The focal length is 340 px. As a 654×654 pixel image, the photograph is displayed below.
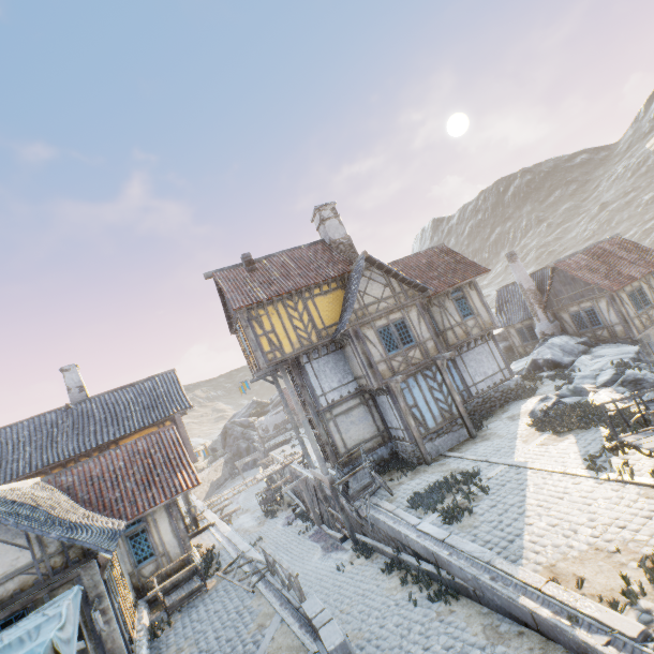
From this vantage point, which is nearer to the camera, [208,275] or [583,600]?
[583,600]

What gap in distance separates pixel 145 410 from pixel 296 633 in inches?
644

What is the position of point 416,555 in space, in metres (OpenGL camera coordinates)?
(2.87, -7.33, -10.91)

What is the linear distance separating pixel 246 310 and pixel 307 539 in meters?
14.9

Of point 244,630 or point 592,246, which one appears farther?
point 592,246

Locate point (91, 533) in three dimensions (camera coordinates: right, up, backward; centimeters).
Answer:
(-704, -618, -1029)

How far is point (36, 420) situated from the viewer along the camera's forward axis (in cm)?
1948

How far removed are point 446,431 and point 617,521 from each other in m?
8.68

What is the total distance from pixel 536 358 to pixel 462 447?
9810mm

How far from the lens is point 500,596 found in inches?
275

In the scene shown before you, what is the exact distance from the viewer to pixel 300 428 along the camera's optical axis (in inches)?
1862

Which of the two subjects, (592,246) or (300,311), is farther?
(592,246)

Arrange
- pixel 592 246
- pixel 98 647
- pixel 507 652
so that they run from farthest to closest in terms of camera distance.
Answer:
pixel 592 246 > pixel 98 647 > pixel 507 652

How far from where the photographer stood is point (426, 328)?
16860mm

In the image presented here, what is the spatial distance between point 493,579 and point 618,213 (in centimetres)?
8429

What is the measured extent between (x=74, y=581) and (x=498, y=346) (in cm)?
2032

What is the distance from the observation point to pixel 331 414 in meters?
17.0

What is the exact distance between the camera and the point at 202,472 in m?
47.8

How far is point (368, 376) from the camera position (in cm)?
1593

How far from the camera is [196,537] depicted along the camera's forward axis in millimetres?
19603

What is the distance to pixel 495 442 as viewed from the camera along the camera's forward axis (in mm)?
14315

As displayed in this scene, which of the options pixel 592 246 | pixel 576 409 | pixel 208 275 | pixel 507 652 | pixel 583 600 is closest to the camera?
pixel 583 600

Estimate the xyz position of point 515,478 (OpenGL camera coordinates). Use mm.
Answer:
(6035, -4867, -10911)
